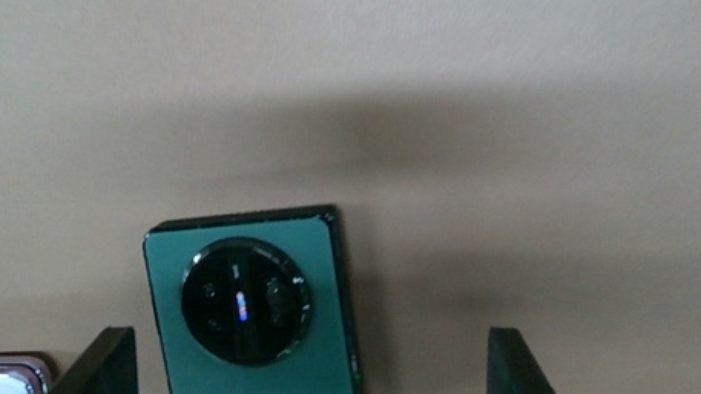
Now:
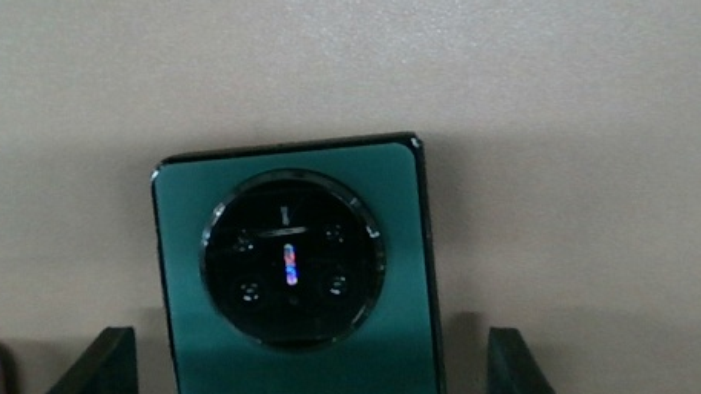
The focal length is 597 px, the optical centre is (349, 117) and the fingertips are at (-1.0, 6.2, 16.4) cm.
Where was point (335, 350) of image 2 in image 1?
[278, 366]
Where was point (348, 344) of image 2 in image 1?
[288, 361]
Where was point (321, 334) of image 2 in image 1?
[267, 356]
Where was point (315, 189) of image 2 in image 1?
[256, 253]
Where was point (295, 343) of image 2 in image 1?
[250, 361]
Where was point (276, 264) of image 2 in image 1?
[232, 306]
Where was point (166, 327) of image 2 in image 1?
[160, 349]
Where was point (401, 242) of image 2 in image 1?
[321, 292]
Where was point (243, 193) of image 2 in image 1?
[205, 256]
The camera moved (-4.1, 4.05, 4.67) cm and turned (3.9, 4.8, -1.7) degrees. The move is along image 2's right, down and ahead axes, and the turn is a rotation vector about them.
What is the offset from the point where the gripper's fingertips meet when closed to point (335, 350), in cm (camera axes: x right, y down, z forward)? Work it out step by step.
Same point in image 1: (278, 366)
Lens distortion: small
Corrected for the turn = (278, 366) rotated by (-3.9, -4.8, 1.7) degrees = (215, 416)
Shift in x = 215 − 335 = -120 px
Pixels from centre = 215 − 349 = -134 px
Depth = (focal length × move right − pixels from centre × move ahead) ÷ shift = (597 × (-4.1) − (-134) × 4.67) ÷ (-120) = (-2447.7 − (-625.78)) ÷ (-120) = -1821.92 ÷ (-120) = 15.2 cm
Right of the camera = (x − centre x) × depth ÷ focal length = (335 − 349) × 15.2 ÷ 597 = -0.4 cm
Down from the camera = (y − centre y) × depth ÷ focal length = (350 − 117) × 15.2 ÷ 597 = 5.9 cm
From the fingertips = (right, down, depth) − fingertips = (-0.4, 5.9, 15.2) − (-1.0, 6.2, 16.4) = (0.6, -0.3, -1.2) cm
Between the fingers? yes
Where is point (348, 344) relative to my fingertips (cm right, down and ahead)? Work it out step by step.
Same point in image 1: (288, 361)
Lens distortion: small
Corrected for the turn = (288, 361) rotated by (-3.9, -4.8, 1.7) degrees = (226, 411)
Shift in x = 226 − 348 = -122 px
Pixels from centre = 226 − 349 = -123 px
Depth = (focal length × move right − pixels from centre × move ahead) ÷ shift = (597 × (-4.1) − (-123) × 4.67) ÷ (-122) = (-2447.7 − (-574.41)) ÷ (-122) = -1873.29 ÷ (-122) = 15.4 cm
Right of the camera = (x − centre x) × depth ÷ focal length = (348 − 349) × 15.4 ÷ 597 = 0.0 cm
Down from the camera = (y − centre y) × depth ÷ focal length = (344 − 117) × 15.4 ÷ 597 = 5.9 cm
From the fingertips = (right, down, depth) − fingertips = (0.0, 5.9, 15.4) − (-1.0, 6.2, 16.4) = (1.0, -0.3, -1.0) cm
Between the fingers? yes
